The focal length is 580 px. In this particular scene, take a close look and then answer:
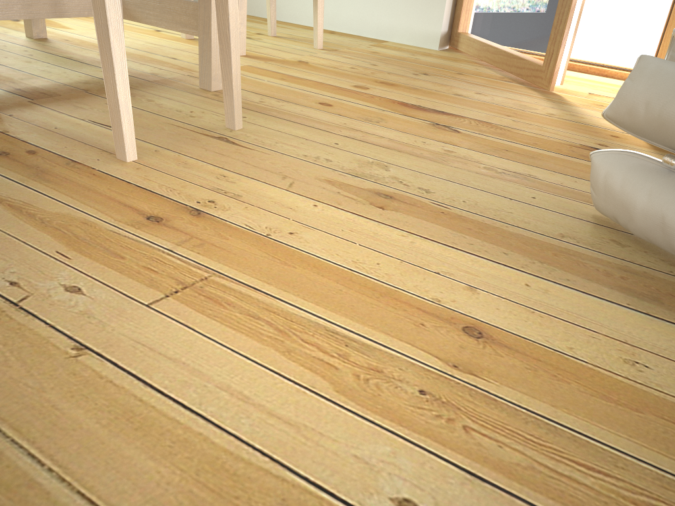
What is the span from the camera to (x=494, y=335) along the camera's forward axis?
737mm

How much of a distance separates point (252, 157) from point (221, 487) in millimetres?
835

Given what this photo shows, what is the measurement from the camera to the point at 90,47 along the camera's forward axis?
6.92 feet

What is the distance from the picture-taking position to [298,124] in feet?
4.86

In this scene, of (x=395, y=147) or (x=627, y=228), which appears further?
(x=395, y=147)

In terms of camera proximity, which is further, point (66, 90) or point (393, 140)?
point (66, 90)

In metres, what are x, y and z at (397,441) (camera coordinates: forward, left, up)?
(0.56, -0.06, -0.20)

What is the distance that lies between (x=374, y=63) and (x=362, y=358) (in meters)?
1.88

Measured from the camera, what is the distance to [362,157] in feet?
4.26

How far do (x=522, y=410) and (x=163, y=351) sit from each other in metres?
0.39

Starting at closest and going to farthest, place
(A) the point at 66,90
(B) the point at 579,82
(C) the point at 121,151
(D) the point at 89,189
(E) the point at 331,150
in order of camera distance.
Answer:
(D) the point at 89,189 < (C) the point at 121,151 < (E) the point at 331,150 < (A) the point at 66,90 < (B) the point at 579,82

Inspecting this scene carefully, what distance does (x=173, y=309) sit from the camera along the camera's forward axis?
0.72 metres

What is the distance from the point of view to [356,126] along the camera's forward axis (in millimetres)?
1515

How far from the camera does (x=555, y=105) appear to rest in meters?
1.98

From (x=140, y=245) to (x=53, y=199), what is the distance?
225 mm

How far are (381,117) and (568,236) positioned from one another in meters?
0.74

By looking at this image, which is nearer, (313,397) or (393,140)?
(313,397)

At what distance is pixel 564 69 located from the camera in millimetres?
2105

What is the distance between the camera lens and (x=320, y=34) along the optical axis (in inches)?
98.8

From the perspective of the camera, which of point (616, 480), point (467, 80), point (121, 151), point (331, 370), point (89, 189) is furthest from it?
point (467, 80)

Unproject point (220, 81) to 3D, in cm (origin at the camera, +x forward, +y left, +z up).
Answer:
(171, 34, 45)

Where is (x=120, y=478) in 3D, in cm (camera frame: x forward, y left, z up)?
(50, 18, -21)

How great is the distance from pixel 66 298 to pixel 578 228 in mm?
849
